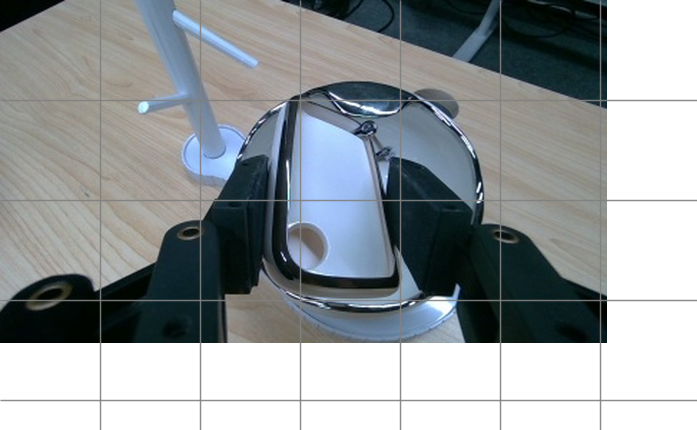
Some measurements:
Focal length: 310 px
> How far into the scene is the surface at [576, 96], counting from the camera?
About 1.231m from the camera.
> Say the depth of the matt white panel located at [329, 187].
Depth: 0.101m.
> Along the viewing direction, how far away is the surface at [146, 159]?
It's roughly 0.293m from the lens.
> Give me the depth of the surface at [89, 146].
I'd say 0.306m.
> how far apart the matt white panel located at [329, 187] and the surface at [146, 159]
Around 0.248m.
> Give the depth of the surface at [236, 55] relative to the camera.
Somewhere near 0.190m.
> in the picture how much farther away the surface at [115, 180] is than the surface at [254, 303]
Roughly 0.065m.
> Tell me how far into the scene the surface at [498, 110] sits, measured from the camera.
Looks like 0.310m.
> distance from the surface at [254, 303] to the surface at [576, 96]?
It's about 1.563m.
